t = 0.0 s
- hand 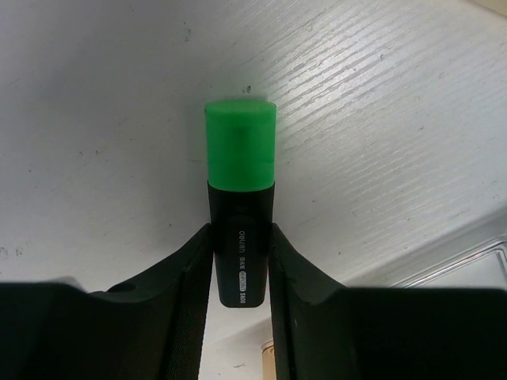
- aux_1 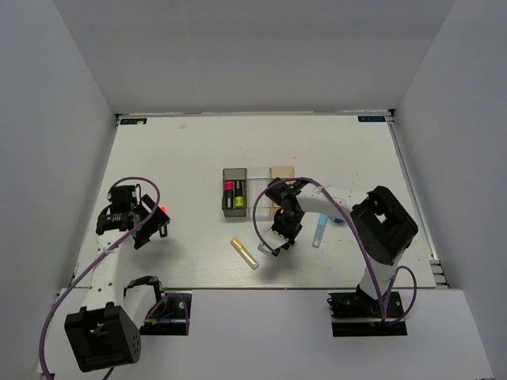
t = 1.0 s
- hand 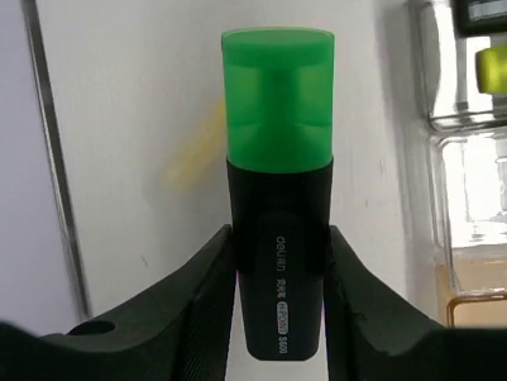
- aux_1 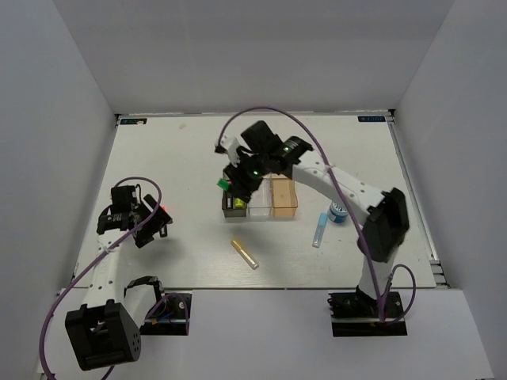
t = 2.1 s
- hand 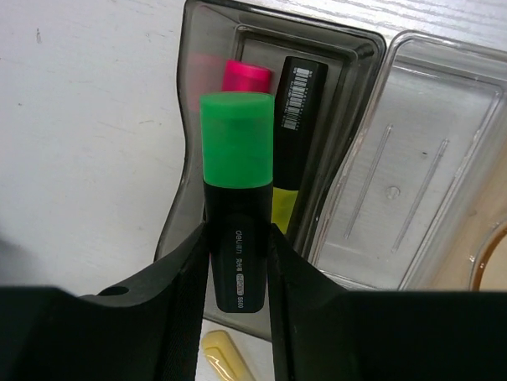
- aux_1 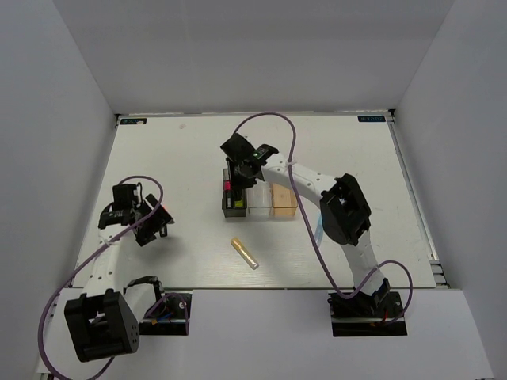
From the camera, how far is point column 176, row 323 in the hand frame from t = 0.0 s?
2.7 inches.

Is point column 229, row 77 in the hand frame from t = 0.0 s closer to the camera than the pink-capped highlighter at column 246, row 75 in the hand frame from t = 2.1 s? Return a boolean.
True

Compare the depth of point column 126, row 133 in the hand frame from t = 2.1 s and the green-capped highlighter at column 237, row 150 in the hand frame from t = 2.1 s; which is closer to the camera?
The green-capped highlighter at column 237, row 150 in the hand frame from t = 2.1 s.

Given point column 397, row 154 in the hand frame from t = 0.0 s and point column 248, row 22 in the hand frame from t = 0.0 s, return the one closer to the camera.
Point column 248, row 22 in the hand frame from t = 0.0 s.

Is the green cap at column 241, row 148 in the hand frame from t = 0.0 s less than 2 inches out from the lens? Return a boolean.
False

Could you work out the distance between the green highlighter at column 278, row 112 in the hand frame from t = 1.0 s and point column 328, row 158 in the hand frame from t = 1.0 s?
0.7 inches.

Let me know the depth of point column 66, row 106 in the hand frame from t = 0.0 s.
4.7 inches.

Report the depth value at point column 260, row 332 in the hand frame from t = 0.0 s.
7.5 inches.

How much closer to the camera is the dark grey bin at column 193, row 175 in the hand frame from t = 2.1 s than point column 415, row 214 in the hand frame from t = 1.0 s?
4.3 inches.

